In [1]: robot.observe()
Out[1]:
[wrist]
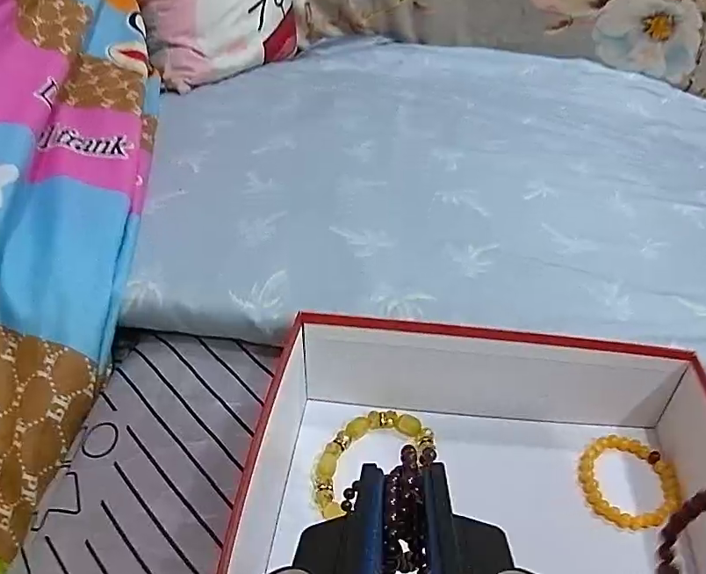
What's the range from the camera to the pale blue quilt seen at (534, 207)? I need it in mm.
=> approx. 462 millimetres
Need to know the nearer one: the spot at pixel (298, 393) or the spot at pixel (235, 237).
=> the spot at pixel (298, 393)
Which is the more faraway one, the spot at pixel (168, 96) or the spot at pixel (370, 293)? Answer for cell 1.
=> the spot at pixel (168, 96)
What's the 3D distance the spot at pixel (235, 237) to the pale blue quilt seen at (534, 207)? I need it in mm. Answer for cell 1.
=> approx. 259 millimetres
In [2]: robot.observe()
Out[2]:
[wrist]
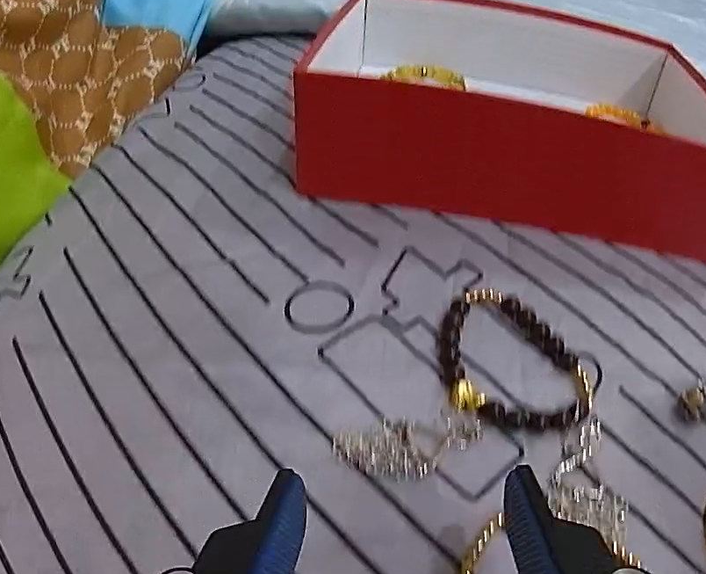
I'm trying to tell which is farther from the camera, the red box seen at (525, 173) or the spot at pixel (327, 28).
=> the spot at pixel (327, 28)
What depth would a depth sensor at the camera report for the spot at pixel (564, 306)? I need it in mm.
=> approx. 213 millimetres
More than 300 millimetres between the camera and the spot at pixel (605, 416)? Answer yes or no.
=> no
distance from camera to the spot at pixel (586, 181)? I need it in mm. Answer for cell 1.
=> approx. 528 millimetres
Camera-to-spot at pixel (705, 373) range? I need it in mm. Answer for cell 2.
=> approx. 189 millimetres
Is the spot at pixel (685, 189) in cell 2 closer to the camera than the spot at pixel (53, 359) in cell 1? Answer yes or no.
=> yes
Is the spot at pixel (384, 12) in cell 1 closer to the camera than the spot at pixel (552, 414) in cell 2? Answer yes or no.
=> no
